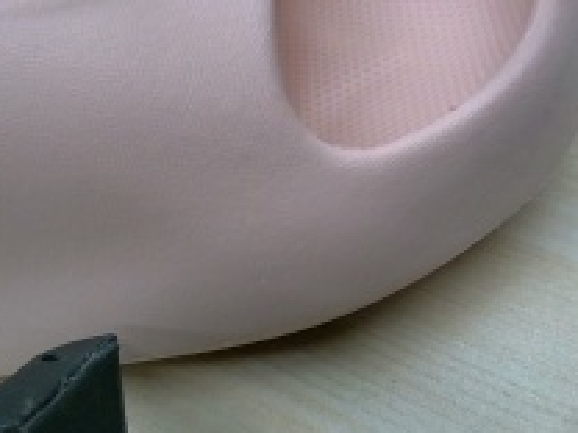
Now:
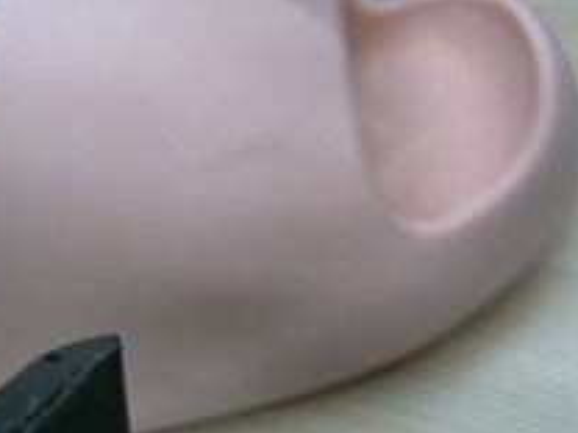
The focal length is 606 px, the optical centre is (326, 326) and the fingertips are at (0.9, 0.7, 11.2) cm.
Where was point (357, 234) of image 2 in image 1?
[254, 149]
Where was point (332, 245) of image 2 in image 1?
[217, 160]
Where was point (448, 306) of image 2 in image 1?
[374, 269]
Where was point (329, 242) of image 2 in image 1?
[214, 155]
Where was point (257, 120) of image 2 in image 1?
out of view
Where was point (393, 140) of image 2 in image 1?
[346, 55]
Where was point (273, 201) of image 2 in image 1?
[138, 83]
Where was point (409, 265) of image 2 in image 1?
[325, 202]
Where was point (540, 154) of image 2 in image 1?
[523, 81]
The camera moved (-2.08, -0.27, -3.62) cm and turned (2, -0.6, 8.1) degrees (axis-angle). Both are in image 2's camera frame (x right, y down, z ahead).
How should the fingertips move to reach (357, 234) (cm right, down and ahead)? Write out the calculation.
Same point in image 1: (254, 149)
Lens distortion: small
With the camera's turn undone = (254, 149) rotated by (-2, 0.6, -8.1) degrees = (239, 183)
Disparity in x = 239 − 357 = -118 px
Pixels from centre = 239 − 326 = -87 px
Depth = (focal length × move right − pixels from centre × move ahead) / disparity = (606 × (-2.08) − (-87) × (-3.62)) / (-118) = (-1260.48 − 314.94) / (-118) = -1575.42 / (-118) = 13.4 cm
Right of the camera = (x − centre x) × depth / focal length = (357 − 326) × 13.4 / 606 = 0.7 cm
Down from the camera = (y − centre y) × depth / focal length = (234 − 326) × 13.4 / 606 = -2.0 cm
From the fingertips = (right, down, depth) − fingertips = (0.7, -2.0, 13.4) − (0.9, 0.7, 11.2) = (-0.2, -2.7, 2.2) cm
If I closed now, would that point be between the fingertips? no
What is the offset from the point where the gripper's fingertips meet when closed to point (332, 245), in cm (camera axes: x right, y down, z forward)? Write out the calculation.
Same point in image 1: (217, 160)
Lens distortion: small
With the camera's turn undone = (217, 160) rotated by (-2, 0.6, -8.1) degrees = (204, 199)
Disparity in x = 204 − 332 = -128 px
Pixels from centre = 204 − 326 = -122 px
Depth = (focal length × move right − pixels from centre × move ahead) / disparity = (606 × (-2.08) − (-122) × (-3.62)) / (-128) = (-1260.48 − 441.64) / (-128) = -1702.12 / (-128) = 13.3 cm
Right of the camera = (x − centre x) × depth / focal length = (332 − 326) × 13.3 / 606 = 0.1 cm
Down from the camera = (y − centre y) × depth / focal length = (245 − 326) × 13.3 / 606 = -1.8 cm
From the fingertips = (right, down, depth) − fingertips = (0.1, -1.8, 13.3) − (0.9, 0.7, 11.2) = (-0.8, -2.5, 2.1) cm
If I closed now, would that point be between the fingertips? no
